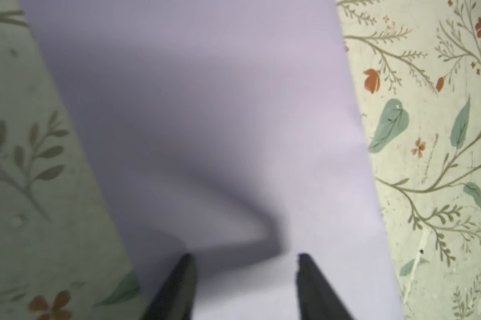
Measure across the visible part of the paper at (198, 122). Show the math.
Physical size ≈ 11.7 cm
Opposite edges: (83, 148), (353, 89)
Apparent size = sqrt((353 - 83)^2 + (148 - 89)^2) = 276 px
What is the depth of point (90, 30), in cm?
8.4
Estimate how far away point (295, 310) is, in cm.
11.8
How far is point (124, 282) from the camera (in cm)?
9.0
